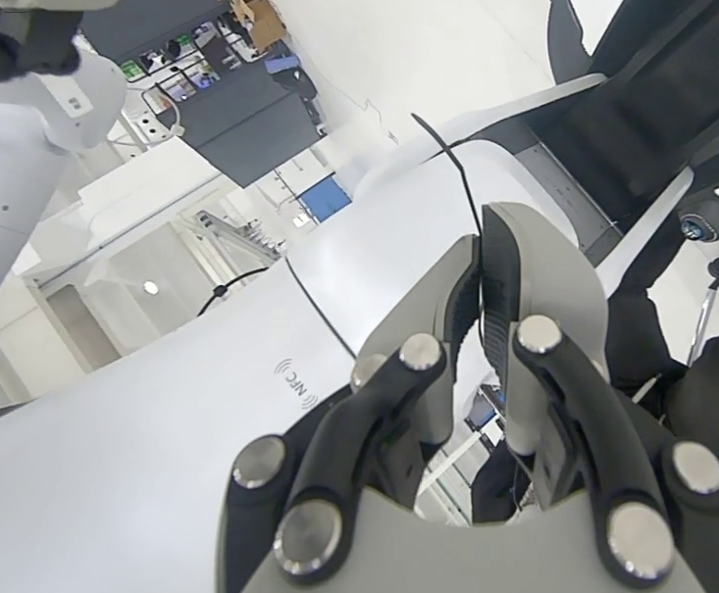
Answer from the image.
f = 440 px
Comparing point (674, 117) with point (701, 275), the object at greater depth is point (701, 275).
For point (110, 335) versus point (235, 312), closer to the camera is point (235, 312).
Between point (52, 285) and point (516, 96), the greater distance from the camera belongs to point (52, 285).
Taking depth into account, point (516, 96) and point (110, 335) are 5.90 m apart.
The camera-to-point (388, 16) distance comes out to 2.02 m.
